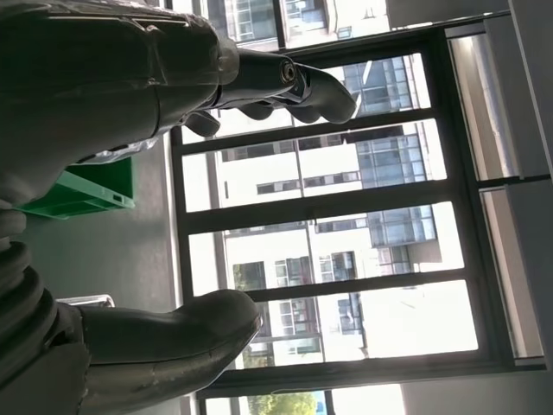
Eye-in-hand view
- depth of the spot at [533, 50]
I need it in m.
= 1.80
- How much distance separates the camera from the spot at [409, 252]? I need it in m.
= 2.10
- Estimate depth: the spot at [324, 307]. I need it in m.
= 2.12
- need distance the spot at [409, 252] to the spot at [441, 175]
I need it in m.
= 0.47
